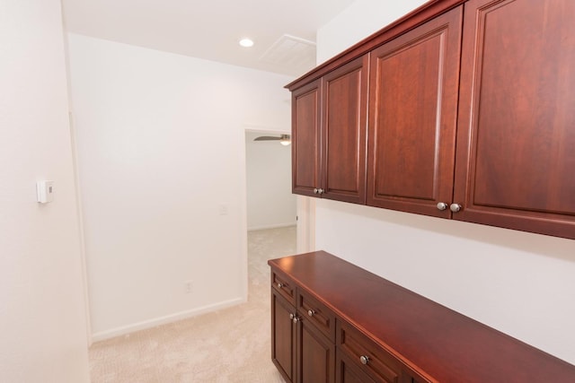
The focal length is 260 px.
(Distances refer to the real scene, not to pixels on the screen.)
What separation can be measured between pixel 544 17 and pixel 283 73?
282 cm

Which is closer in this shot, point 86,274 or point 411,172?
point 411,172

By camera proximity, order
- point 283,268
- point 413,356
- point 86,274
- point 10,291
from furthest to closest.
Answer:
point 86,274, point 283,268, point 413,356, point 10,291

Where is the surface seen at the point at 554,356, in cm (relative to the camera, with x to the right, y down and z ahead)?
(105, 65, 103)

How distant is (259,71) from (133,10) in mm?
1464

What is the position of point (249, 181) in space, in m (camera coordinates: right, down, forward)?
(-1.03, -0.27, 7.10)

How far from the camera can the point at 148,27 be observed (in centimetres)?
224

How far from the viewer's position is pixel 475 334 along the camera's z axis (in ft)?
3.87

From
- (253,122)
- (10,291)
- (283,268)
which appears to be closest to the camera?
(10,291)

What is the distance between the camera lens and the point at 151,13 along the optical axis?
2047mm

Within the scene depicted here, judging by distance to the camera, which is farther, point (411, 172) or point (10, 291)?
point (411, 172)

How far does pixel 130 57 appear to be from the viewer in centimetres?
257

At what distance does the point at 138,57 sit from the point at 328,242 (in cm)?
256

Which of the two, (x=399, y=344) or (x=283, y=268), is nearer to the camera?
(x=399, y=344)

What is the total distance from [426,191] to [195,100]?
2.56 m

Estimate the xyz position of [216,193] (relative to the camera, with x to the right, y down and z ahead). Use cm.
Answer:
(-83, 2, 306)

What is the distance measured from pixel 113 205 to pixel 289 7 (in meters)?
2.37

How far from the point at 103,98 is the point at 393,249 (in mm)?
2822

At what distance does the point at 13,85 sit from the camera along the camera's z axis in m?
0.95

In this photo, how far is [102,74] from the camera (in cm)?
246

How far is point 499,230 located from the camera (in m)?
1.17

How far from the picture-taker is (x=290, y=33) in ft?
7.73

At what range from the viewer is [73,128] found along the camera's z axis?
91.7 inches
